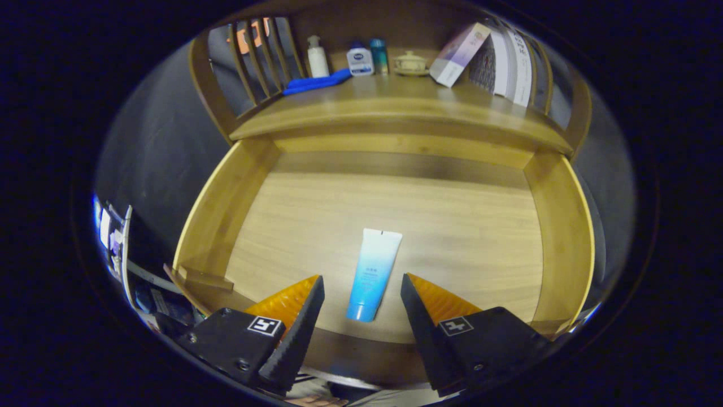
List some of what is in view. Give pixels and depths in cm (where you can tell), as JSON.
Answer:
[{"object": "tabletop", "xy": [395, 102], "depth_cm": 19.6}, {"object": "pulled-open wooden drawer", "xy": [220, 203], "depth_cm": 22.5}, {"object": "blue-and-white tube", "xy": [373, 274]}, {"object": "blue cloth", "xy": [316, 82], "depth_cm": 29.0}]

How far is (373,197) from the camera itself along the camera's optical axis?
0.857 feet

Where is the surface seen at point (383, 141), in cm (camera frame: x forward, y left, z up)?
(28.6, -2.9, 13.3)

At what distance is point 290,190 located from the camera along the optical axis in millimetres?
289

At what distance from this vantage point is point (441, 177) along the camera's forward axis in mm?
264

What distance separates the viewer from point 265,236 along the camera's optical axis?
0.25m

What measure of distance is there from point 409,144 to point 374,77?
22.4 centimetres

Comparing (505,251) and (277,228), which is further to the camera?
(277,228)

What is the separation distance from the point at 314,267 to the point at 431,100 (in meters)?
0.29

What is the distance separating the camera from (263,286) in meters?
0.21

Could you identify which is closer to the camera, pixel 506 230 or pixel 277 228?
pixel 506 230

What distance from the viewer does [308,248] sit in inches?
9.15

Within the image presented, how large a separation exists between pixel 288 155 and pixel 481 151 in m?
0.36

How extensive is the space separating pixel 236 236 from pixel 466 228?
13.89 inches

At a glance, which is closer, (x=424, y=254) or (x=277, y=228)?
(x=424, y=254)

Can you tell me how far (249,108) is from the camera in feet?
0.85

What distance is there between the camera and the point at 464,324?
63 mm

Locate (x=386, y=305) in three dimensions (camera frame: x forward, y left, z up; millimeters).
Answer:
(186, -23, -124)
